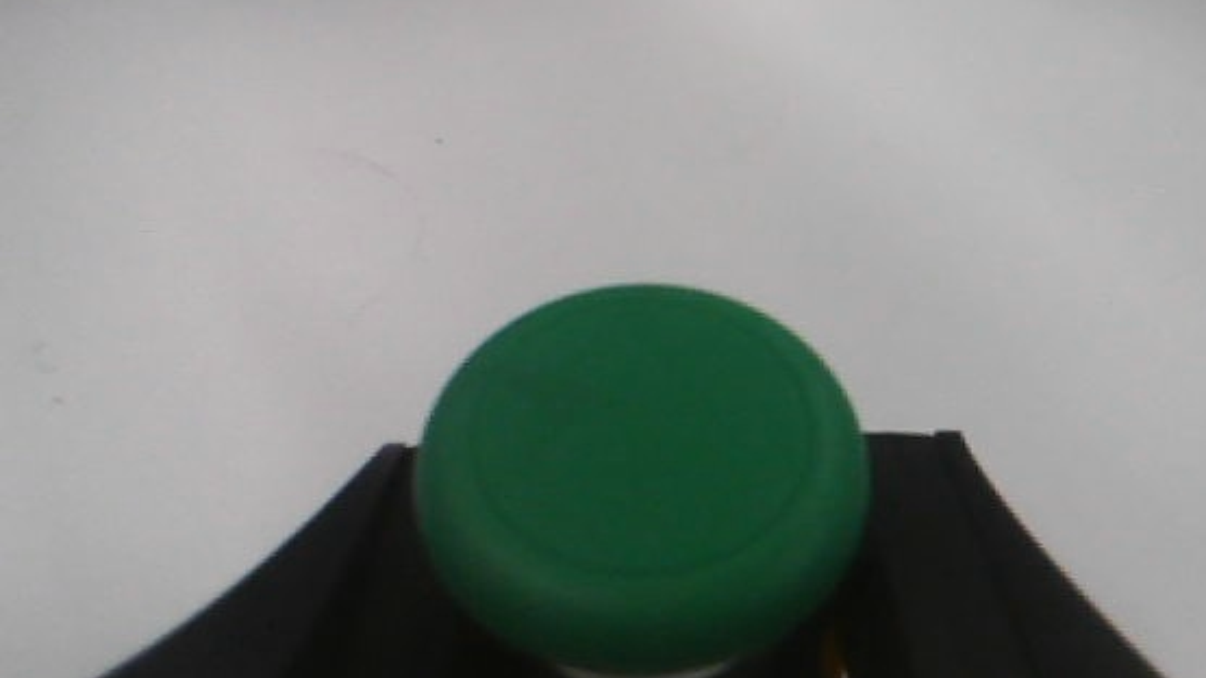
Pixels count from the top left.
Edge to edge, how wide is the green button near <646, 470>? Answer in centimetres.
3.5 centimetres
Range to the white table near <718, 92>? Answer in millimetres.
258 millimetres
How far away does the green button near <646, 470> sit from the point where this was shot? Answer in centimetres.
8.3 centimetres
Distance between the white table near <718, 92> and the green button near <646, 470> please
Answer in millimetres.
183 millimetres
